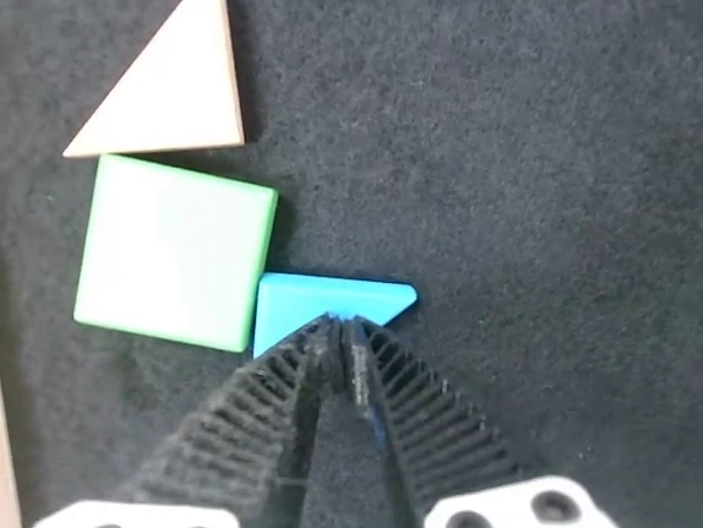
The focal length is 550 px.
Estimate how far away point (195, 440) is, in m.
0.090
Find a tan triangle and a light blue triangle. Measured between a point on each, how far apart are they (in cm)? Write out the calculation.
Tan triangle: at (173, 88), depth ≈ 11.7 cm
Light blue triangle: at (321, 305), depth ≈ 12.6 cm
Gap across the image ≈ 5.5 cm
Depth gap = 12.6 - 11.7 = 0.9 cm
Distance = √(gap across the image² + depth gap²) = √(5.5² + 0.9²) = 5.6 cm
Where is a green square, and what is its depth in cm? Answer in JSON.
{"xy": [175, 250], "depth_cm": 11.8}
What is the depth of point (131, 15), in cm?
12.1
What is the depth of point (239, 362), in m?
0.132
